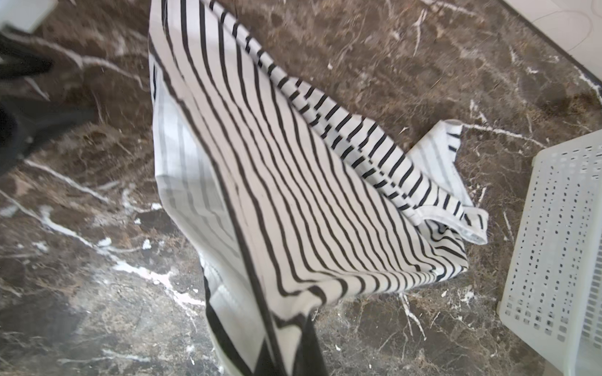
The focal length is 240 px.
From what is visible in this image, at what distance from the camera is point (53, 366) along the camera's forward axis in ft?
0.776

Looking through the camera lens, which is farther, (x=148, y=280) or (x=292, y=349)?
(x=148, y=280)

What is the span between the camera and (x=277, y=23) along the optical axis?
297 mm

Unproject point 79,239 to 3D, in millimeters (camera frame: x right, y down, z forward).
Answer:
(-225, 49, 240)

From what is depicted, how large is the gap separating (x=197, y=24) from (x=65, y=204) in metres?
0.220

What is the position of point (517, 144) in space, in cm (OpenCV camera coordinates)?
(36.5, -7.0, 42.7)

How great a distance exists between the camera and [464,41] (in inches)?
15.30

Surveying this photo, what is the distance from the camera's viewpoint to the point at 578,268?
326 millimetres

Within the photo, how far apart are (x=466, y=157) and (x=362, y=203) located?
213 mm

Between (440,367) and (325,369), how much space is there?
42.7 cm

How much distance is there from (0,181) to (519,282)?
654mm

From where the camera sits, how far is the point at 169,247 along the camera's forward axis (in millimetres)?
266

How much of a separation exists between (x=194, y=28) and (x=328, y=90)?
0.555 ft

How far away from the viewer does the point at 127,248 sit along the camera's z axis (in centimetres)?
25.3

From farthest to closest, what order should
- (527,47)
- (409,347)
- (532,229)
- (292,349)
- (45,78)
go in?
(527,47) > (532,229) > (409,347) > (45,78) > (292,349)

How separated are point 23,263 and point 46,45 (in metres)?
0.201

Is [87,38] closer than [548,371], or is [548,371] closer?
[87,38]

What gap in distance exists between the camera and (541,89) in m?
0.444

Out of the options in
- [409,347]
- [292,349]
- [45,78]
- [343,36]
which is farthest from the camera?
[409,347]

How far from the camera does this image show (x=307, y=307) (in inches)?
6.50

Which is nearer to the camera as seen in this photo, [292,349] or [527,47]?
[292,349]

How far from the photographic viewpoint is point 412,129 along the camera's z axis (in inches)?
14.23

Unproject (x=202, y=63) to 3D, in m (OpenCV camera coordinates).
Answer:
(-0.106, -0.125, 0.252)
